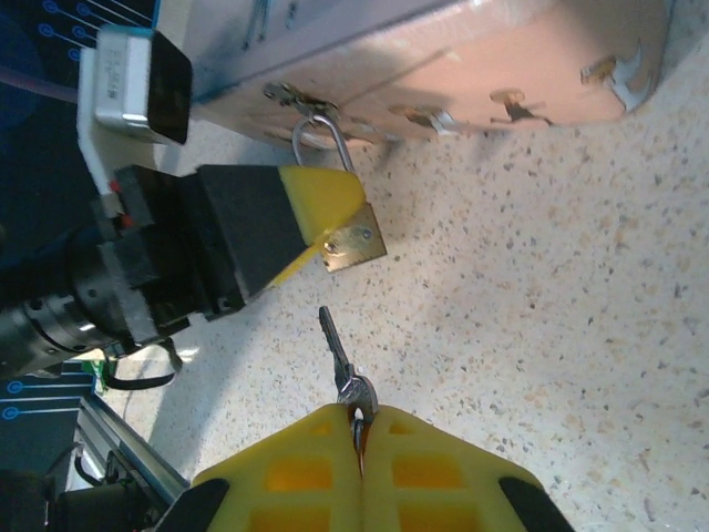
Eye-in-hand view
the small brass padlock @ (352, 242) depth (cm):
19.9
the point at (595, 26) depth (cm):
11.8
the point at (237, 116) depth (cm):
23.4
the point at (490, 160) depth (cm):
19.4
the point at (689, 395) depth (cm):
13.0
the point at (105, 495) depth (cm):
39.6
